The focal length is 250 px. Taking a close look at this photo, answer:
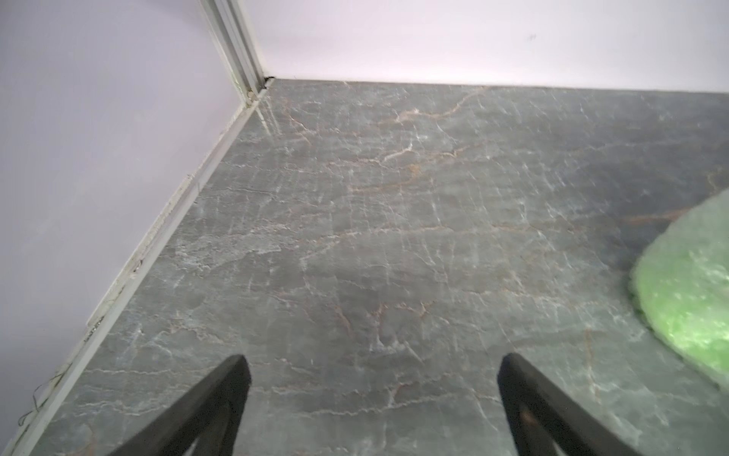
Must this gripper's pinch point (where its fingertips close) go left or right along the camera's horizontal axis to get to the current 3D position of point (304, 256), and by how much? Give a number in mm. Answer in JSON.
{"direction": "left", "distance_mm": 54}

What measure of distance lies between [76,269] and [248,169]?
16.0 centimetres

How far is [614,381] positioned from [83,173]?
42.5 centimetres

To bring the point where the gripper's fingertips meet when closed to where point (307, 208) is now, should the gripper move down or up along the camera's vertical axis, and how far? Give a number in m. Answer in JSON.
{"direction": "up", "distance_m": 0.065}

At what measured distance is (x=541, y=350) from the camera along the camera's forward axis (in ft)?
0.556

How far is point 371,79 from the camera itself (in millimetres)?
393

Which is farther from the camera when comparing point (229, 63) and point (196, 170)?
point (229, 63)

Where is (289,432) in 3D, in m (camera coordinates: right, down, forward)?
(-0.047, 0.118, 0.155)

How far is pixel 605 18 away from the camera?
30.5cm

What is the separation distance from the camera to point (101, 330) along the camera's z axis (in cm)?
20.0

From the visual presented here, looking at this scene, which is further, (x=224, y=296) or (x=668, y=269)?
(x=224, y=296)

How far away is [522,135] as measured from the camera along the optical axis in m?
0.283

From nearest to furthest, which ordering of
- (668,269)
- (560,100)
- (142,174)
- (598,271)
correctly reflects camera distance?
(668,269) → (598,271) → (142,174) → (560,100)

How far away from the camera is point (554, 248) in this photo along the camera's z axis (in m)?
0.208

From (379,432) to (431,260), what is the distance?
0.378 ft

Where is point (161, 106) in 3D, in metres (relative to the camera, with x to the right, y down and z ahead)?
(-0.231, -0.125, 0.287)

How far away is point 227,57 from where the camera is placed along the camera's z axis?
37.8 cm

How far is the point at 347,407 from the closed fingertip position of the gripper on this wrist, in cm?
8.7

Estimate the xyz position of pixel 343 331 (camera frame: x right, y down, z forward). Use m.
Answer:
(-0.017, 0.072, 0.185)

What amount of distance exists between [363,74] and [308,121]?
14.4 centimetres

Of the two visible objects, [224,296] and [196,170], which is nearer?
[224,296]

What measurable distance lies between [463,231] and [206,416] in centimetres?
20.4

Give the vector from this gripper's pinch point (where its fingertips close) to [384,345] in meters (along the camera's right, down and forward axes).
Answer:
(0.012, 0.028, 0.082)

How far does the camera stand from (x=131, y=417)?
16.6cm

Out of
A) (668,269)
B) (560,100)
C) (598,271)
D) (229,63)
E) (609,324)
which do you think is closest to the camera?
(668,269)

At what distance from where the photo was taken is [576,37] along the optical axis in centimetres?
32.4

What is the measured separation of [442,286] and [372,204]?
0.096m
